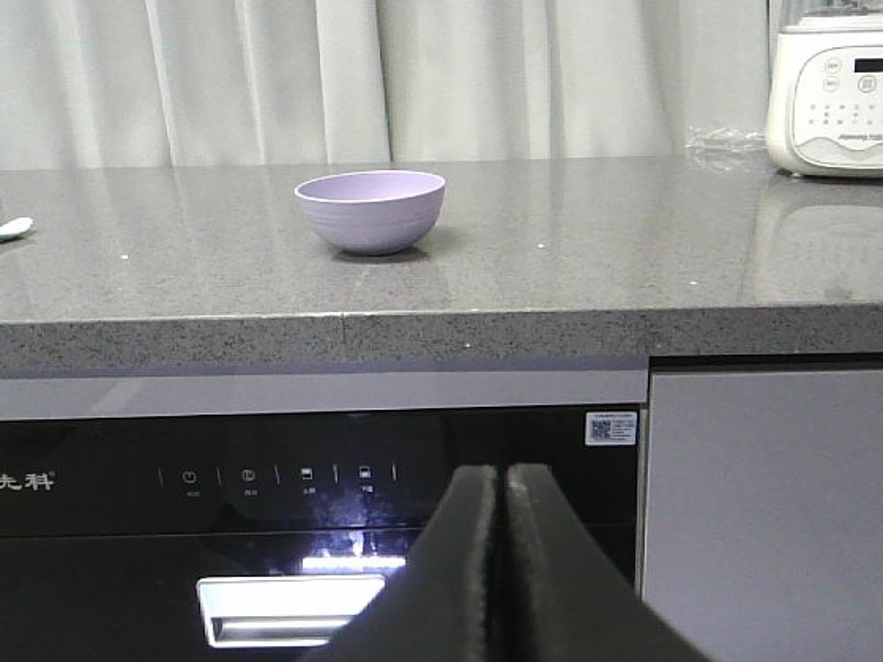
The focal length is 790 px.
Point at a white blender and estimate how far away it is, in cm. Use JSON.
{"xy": [871, 57], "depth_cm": 84.8}
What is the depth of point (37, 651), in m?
0.711
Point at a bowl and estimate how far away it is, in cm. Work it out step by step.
Pixel: (366, 211)
Endpoints: (303, 212), (439, 212)
Apparent size = 439 − 303 = 136 px
Actual size ≈ 11.5 cm
Distance = focal length × actual size ÷ apparent size = 790 × 11.5 ÷ 136 = 66.8 cm
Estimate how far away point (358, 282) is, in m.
0.631
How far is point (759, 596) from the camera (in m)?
0.673
